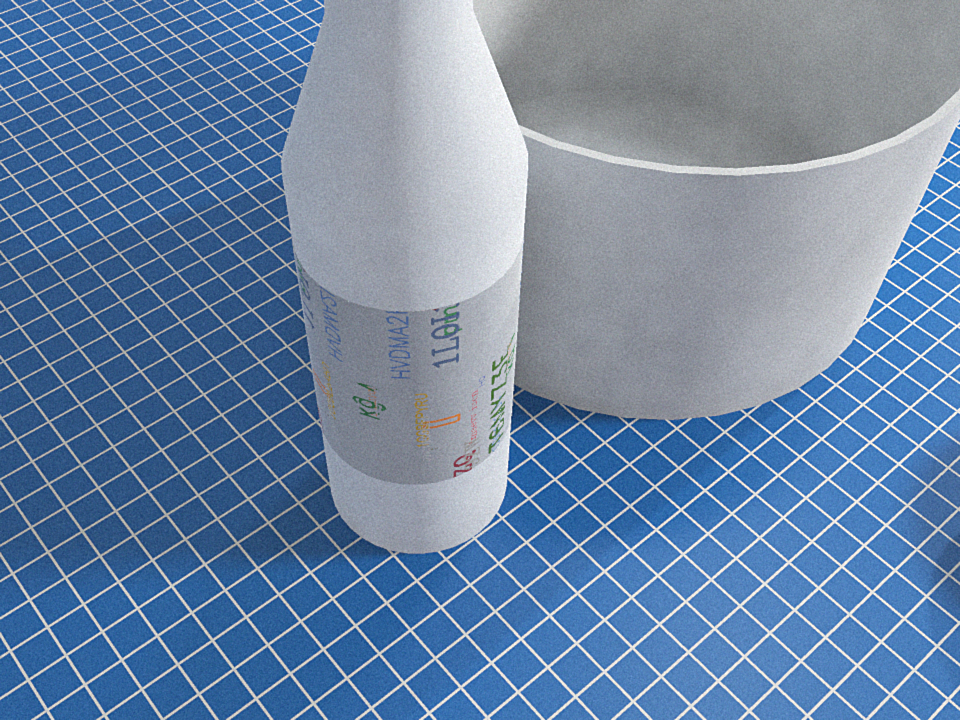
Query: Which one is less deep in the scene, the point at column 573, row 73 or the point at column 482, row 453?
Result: I'd say the point at column 482, row 453.
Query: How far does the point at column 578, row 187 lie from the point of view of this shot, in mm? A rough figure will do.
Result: 311 mm from the camera.
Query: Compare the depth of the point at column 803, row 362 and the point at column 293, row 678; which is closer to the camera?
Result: The point at column 293, row 678 is nearer the lens.
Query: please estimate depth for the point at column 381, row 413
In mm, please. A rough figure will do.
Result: About 294 mm.
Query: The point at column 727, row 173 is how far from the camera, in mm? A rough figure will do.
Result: Somewhere near 298 mm.
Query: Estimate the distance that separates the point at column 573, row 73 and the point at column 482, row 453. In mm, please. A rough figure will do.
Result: Straight line: 242 mm.
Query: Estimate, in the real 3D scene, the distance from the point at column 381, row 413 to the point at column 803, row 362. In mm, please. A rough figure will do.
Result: It's about 167 mm.
